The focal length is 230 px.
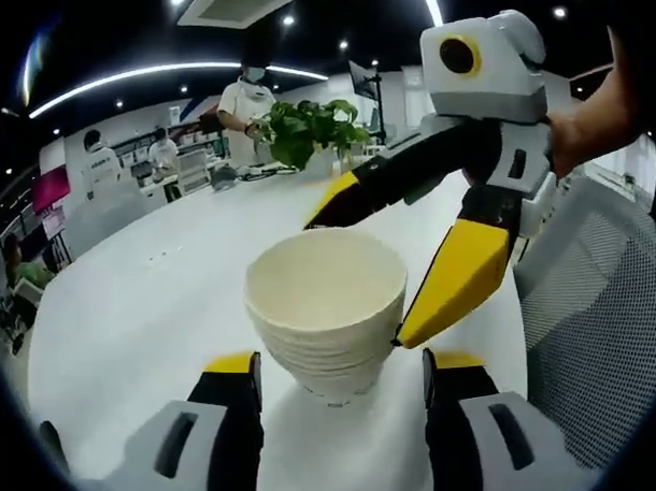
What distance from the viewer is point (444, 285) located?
68mm

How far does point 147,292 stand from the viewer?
0.285m

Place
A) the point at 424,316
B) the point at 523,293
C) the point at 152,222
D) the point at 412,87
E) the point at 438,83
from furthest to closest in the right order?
the point at 412,87
the point at 152,222
the point at 523,293
the point at 438,83
the point at 424,316

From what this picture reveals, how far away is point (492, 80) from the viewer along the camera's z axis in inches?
2.86

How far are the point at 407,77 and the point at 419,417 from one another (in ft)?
19.792

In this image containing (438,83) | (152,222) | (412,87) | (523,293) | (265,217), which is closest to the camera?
(438,83)

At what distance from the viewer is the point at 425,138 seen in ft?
0.405

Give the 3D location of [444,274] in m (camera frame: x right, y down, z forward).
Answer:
(0.039, 0.010, 0.070)

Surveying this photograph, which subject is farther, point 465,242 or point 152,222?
point 152,222

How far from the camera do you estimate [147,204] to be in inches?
75.81

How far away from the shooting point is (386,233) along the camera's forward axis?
14.66 inches

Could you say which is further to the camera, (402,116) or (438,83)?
(402,116)

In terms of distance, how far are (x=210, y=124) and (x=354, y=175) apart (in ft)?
13.752

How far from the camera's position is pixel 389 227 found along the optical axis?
15.47 inches

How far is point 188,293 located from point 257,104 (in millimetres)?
1552

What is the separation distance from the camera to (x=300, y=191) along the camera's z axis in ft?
2.184

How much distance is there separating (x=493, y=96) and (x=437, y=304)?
0.386ft

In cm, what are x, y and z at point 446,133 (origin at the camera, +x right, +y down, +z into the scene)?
(7.3, -7.0, 11.6)

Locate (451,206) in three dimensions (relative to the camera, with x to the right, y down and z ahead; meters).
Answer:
(0.277, -0.088, 0.455)

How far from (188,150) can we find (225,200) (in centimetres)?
474.3

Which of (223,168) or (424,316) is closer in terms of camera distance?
(424,316)

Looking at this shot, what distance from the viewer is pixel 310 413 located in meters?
0.137

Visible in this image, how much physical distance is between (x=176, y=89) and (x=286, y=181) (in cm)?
523.3
